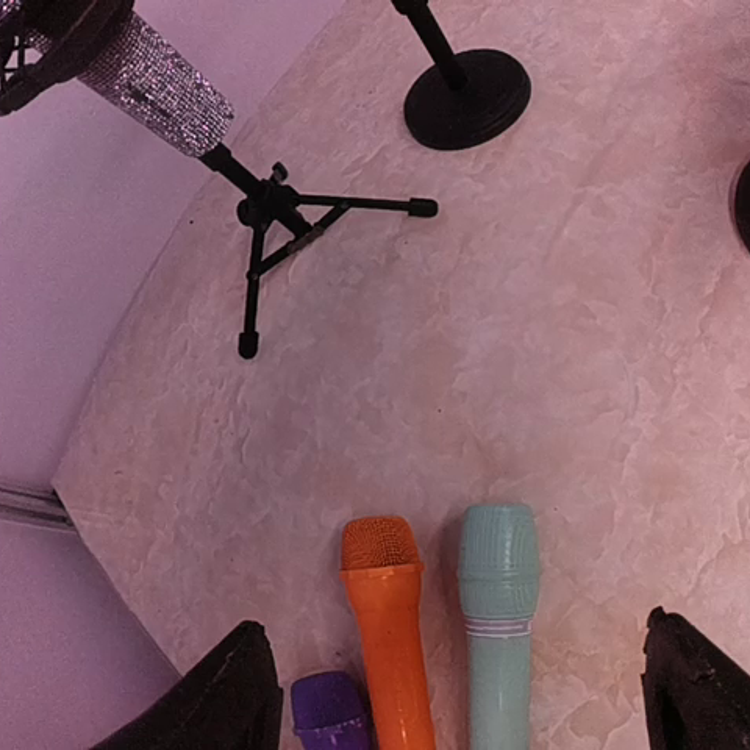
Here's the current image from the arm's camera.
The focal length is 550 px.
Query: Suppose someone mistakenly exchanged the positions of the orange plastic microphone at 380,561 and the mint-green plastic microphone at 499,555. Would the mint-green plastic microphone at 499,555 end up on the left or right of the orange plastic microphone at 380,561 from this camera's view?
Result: left
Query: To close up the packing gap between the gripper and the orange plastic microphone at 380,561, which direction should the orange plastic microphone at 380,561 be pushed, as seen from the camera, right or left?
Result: right
